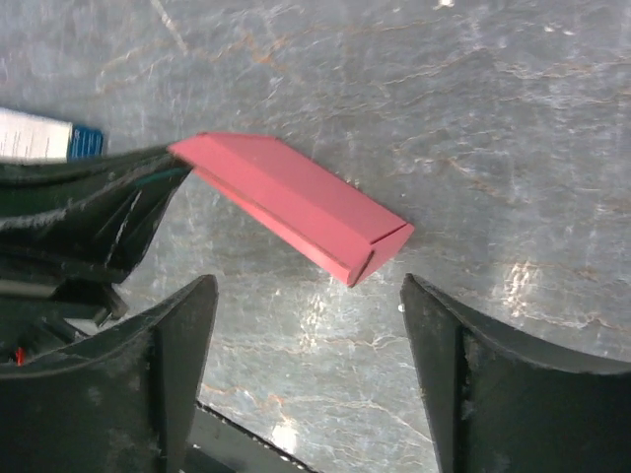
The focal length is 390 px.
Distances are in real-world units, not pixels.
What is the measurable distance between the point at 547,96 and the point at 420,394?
0.684 feet

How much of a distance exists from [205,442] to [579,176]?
0.354 meters

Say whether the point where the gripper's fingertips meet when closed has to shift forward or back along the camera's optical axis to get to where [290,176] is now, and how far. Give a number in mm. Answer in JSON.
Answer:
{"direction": "forward", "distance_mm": 83}

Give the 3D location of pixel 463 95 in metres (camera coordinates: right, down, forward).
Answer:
(0.096, -0.091, 0.245)

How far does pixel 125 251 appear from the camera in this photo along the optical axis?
0.217m

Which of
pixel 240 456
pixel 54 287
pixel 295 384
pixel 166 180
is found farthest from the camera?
pixel 240 456

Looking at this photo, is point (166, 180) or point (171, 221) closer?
point (166, 180)

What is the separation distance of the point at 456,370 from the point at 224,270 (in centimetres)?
25.5

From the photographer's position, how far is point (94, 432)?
66mm

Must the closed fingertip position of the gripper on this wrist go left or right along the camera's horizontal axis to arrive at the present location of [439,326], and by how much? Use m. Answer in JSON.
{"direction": "right", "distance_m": 0.037}

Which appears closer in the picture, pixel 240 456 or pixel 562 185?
pixel 562 185

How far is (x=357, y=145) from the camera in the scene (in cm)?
27.4

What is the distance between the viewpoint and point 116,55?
35.8 centimetres

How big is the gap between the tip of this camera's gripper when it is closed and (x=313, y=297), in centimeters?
14.7

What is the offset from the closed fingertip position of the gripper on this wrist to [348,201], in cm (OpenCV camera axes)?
(2.4, -4.0, 9.1)

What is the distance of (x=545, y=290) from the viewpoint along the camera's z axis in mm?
234

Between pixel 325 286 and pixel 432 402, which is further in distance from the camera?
pixel 325 286

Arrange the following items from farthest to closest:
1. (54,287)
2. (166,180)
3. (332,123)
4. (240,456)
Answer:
(240,456) > (332,123) > (166,180) > (54,287)

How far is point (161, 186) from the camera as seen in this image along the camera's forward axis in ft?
0.709

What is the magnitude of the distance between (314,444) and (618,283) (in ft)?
0.777

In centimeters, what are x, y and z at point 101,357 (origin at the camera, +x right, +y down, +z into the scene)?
(-4.1, 2.3, 7.4)

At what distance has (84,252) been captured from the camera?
0.195 m

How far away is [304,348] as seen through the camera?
11.80 inches

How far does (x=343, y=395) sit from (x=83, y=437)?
24.9 cm

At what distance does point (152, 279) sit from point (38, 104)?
0.234m

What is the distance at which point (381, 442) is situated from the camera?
0.280m

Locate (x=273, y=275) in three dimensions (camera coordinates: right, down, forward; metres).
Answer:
(-0.032, 0.030, 0.307)
